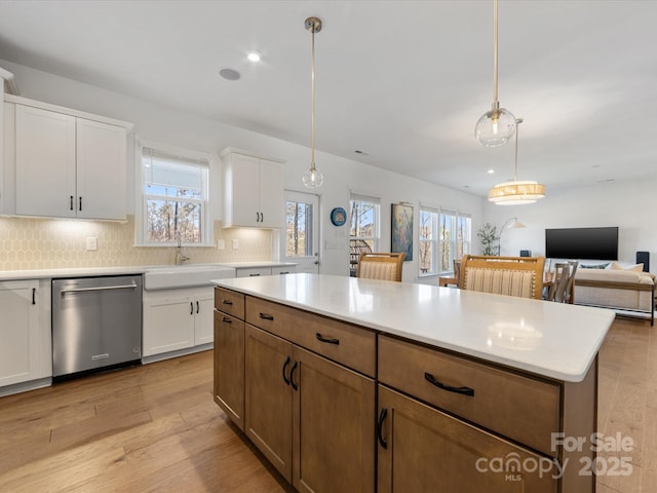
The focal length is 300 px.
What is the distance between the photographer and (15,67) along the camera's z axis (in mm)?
2730

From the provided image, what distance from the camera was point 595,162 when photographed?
18.7 feet

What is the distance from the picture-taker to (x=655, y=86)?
2973mm

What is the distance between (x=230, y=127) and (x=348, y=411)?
12.9ft

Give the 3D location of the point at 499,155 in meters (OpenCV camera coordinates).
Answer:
(2.97, -1.58, 5.26)

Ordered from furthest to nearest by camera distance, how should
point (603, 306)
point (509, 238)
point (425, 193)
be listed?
1. point (509, 238)
2. point (425, 193)
3. point (603, 306)

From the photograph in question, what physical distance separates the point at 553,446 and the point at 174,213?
12.9 ft

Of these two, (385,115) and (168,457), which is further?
(385,115)

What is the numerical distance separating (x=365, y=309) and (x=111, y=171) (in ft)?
10.1

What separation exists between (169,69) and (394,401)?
322 cm

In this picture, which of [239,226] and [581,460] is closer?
[581,460]

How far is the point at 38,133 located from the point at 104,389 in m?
2.26

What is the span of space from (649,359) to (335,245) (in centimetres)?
407

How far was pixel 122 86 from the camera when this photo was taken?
121 inches

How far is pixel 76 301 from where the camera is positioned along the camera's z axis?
260cm

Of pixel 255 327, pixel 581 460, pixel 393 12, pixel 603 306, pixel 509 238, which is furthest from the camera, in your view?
pixel 509 238

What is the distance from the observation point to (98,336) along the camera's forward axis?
2717 mm

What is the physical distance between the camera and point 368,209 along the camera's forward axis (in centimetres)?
601

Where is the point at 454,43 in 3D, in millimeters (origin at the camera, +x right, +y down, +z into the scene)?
(985, -1589, 2367)

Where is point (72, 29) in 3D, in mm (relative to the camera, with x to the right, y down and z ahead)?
(-1909, -1618, 2252)

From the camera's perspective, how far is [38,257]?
2.83m

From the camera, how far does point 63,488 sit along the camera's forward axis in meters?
1.51

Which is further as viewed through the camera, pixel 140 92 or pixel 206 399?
pixel 140 92
